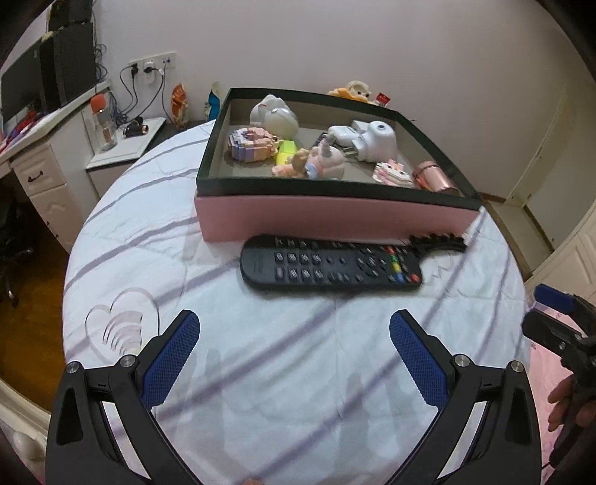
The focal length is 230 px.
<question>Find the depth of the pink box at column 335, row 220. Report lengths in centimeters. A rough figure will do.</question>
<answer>17 cm.</answer>
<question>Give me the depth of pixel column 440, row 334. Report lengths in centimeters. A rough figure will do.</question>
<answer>15 cm.</answer>
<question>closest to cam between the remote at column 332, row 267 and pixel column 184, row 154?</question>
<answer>The remote at column 332, row 267.</answer>
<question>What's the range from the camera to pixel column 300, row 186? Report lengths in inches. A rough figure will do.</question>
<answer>6 in.</answer>
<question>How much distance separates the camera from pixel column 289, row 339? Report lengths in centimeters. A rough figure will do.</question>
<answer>14 cm.</answer>
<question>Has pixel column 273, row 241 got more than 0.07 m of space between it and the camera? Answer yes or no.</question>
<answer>Yes.</answer>
